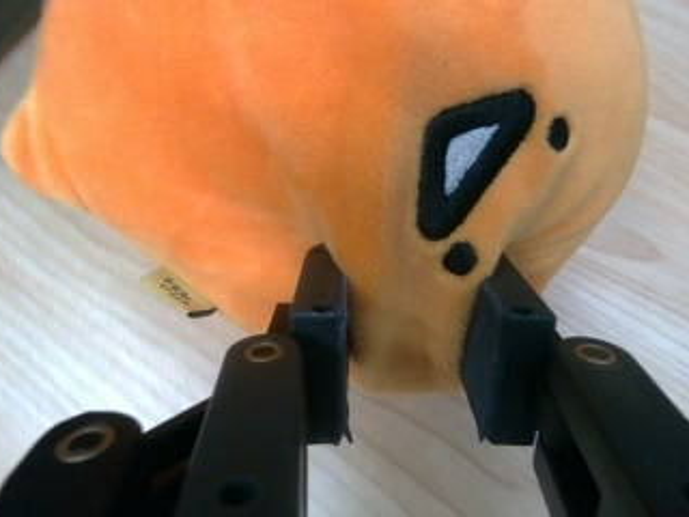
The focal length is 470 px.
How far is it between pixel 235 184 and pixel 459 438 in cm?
11.0

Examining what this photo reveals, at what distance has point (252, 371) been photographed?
0.218ft

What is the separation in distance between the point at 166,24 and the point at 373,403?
0.121m

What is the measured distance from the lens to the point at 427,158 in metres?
0.075

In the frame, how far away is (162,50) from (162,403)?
0.373 feet

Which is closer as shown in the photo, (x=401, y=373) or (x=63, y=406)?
(x=401, y=373)

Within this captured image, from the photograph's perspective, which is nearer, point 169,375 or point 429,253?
point 429,253

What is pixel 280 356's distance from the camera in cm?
7.0

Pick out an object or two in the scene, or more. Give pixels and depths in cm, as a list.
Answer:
- orange plush toy (352,138): 7.5 cm

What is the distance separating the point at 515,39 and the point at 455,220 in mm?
29

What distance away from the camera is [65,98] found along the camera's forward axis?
0.091 meters

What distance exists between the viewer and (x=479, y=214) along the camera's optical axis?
80mm

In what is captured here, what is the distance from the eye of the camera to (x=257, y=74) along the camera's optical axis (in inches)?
3.63

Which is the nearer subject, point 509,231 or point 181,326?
point 509,231

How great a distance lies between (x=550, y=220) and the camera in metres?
0.092

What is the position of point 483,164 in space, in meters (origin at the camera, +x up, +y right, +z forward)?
(0.015, 0.023, 0.076)

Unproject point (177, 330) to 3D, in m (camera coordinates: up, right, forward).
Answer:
(-0.025, -0.058, 0.165)

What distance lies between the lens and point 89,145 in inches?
3.68
